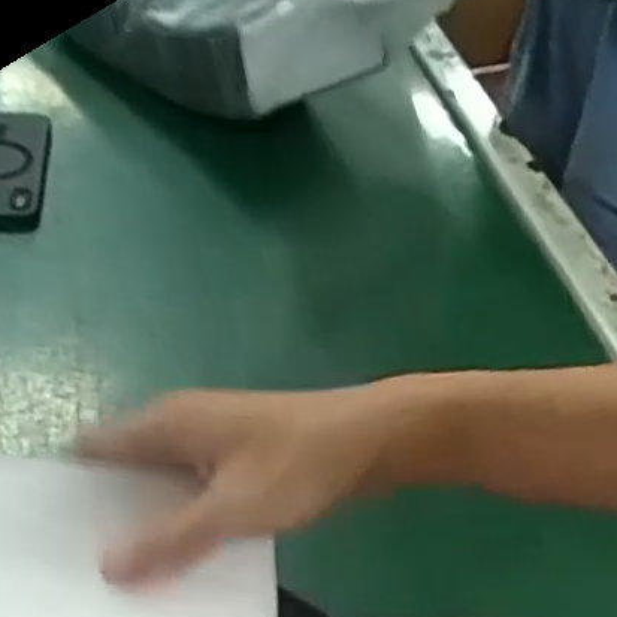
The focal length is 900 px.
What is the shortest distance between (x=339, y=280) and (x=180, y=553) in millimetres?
560

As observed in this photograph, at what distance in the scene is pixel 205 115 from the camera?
29.43 inches

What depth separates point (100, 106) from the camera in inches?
31.17

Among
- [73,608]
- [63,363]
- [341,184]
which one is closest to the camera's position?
[73,608]

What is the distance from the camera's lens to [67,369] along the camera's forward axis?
52.4 centimetres

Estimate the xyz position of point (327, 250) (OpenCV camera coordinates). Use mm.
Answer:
(18, -55, 853)

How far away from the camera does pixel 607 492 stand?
0.328 m

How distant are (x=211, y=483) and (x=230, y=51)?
0.453 metres

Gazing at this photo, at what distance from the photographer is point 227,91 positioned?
0.715 m

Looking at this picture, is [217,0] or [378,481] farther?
[217,0]

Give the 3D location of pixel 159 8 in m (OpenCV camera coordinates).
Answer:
(-0.126, -0.254, 0.761)

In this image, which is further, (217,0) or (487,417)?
(217,0)

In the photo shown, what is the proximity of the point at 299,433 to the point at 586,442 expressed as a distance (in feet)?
0.337

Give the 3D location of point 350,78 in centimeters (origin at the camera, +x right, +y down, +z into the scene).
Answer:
(3.4, -19.0, 75.1)

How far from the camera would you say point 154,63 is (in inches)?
34.17

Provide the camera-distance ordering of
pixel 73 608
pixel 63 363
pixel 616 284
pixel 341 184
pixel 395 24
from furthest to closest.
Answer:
1. pixel 341 184
2. pixel 395 24
3. pixel 616 284
4. pixel 63 363
5. pixel 73 608

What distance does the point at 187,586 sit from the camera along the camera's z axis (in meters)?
0.330

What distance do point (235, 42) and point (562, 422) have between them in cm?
46.1

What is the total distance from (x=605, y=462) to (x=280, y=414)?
4.65 inches

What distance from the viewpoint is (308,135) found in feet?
2.605

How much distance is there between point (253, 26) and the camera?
65.5 centimetres

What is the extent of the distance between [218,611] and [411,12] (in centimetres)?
53.7

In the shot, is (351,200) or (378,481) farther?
(351,200)
